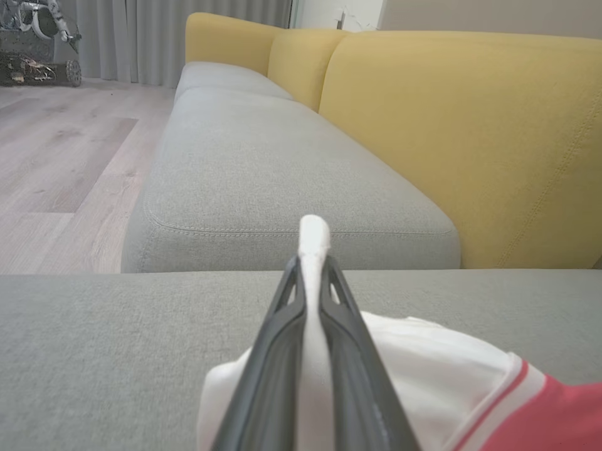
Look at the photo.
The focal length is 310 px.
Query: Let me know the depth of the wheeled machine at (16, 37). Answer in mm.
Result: 2189 mm.
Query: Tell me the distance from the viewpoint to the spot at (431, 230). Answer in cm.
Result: 52.3 cm.
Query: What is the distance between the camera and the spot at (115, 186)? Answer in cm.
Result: 114.3 cm.
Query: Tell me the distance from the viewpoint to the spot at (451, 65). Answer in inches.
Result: 26.3 in.
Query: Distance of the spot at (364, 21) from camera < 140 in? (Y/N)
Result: Y.
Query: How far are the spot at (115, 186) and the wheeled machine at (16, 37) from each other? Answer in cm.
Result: 209.9 cm.
